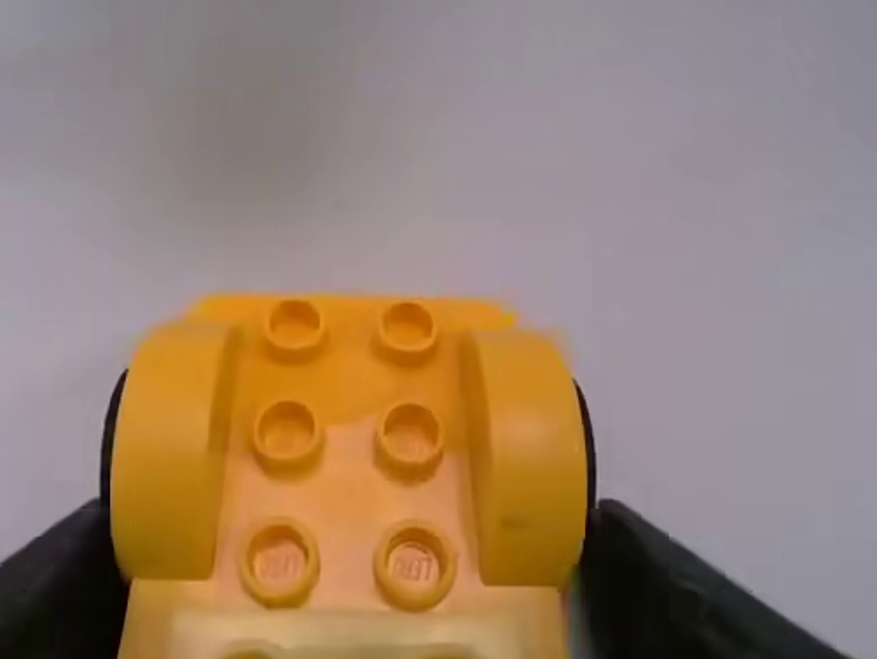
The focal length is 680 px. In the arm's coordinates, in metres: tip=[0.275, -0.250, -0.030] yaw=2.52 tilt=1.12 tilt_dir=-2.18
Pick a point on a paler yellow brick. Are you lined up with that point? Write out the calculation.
Paler yellow brick: at (345, 654)
Where the gripper would land if lowered vertically: (352, 539)
Error right in the image ≈ -0.001 m
Error up in the image ≈ -0.018 m
Image right, in the arm's axes = (cos(yaw), sin(yaw)) = (cos(2.52), sin(2.52)) = (-0.813, 0.582)
Image up, in the arm's axes = (-sin(yaw), cos(yaw)) = (-0.582, -0.813)
Move = error right × image right + error up × image up = -0.001 × (-0.813, 0.582) + (-0.018) × (-0.582, -0.813) = (0.011, 0.014) m
New position = tip + move = (0.275, -0.250) + (0.011, 0.014) = (0.286, -0.236) m
Length of the move = √(0.011² + 0.014²) = 0.018 m
Lined up (within 0.02 m)? 0.018 < 0.02, so yes
